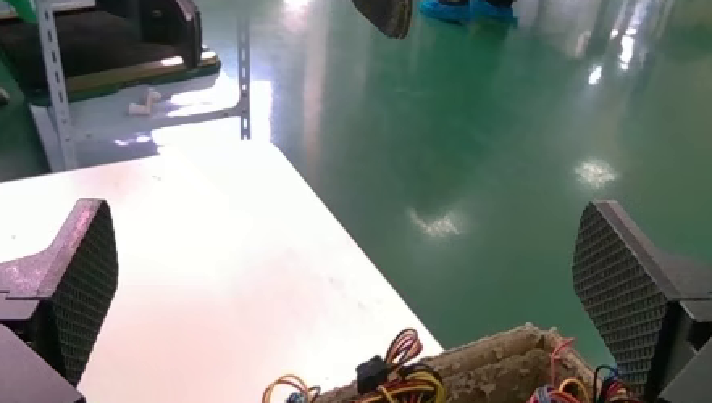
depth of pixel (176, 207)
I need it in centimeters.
87.1 cm
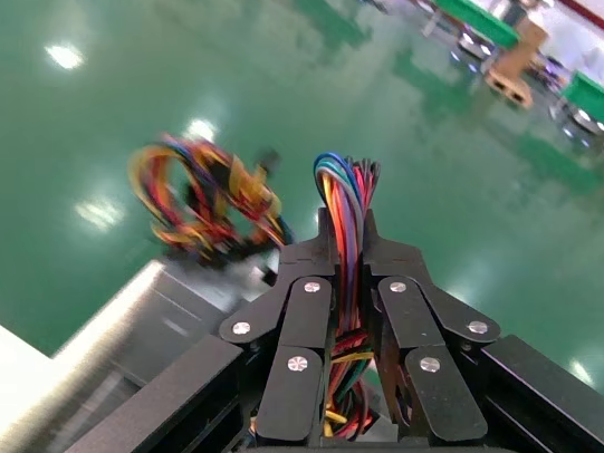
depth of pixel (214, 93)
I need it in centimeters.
244.3 cm
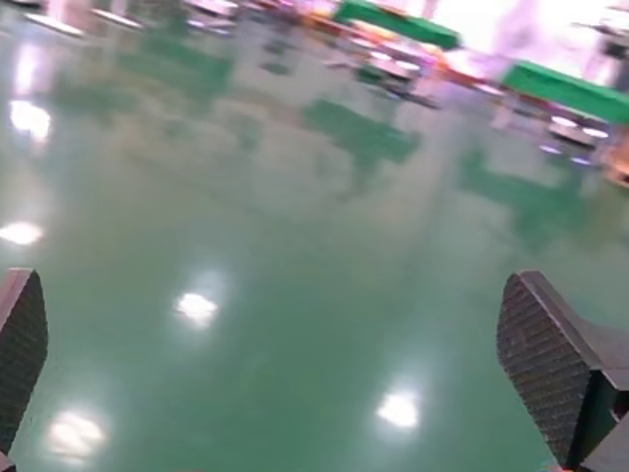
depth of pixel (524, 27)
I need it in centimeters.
565.7 cm
